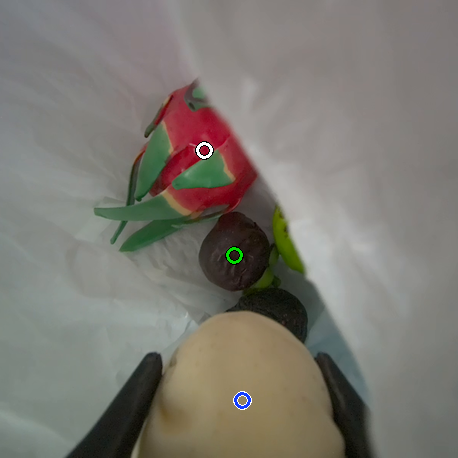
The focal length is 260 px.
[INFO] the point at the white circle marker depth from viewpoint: 7 inches
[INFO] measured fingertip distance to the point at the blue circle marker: 1 inch
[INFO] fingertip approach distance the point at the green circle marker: 4 inches
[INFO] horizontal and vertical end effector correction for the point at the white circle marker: 1 inch to the left; 2 inches up
